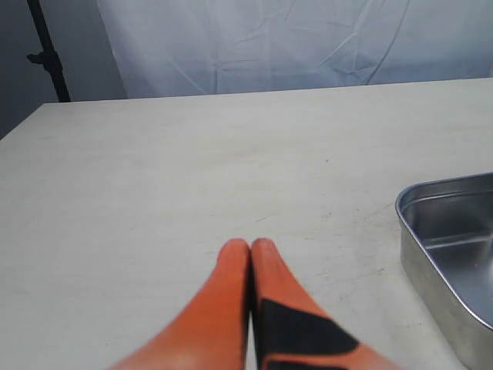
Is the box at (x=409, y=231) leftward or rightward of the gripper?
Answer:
Right.
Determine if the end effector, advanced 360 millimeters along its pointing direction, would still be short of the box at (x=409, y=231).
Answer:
No.
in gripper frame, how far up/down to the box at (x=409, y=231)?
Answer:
Down by 70 millimeters.
